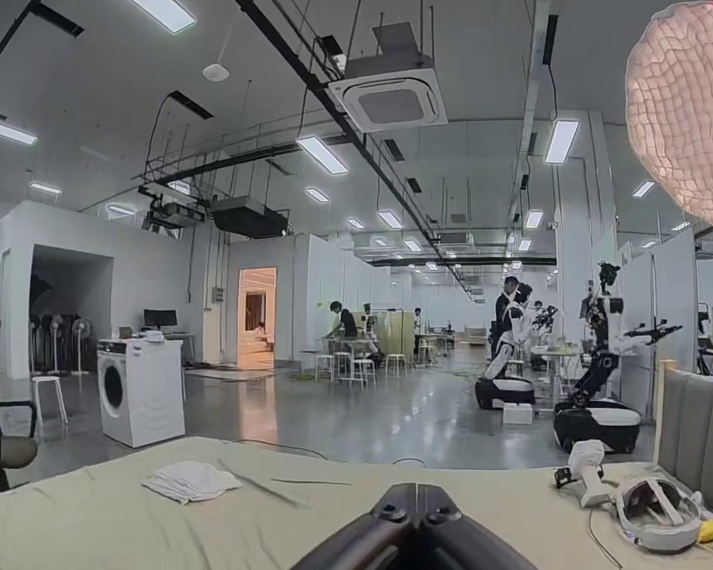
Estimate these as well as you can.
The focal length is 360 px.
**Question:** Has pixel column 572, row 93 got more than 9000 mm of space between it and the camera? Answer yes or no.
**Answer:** No.

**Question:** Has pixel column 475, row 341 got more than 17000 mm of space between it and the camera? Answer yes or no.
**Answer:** No.

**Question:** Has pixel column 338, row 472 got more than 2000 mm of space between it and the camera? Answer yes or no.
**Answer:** No.

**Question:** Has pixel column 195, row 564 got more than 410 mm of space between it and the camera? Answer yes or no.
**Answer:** Yes.

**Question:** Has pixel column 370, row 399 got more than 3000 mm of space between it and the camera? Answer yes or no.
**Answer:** Yes.

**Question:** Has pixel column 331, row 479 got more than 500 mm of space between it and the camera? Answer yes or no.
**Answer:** Yes.

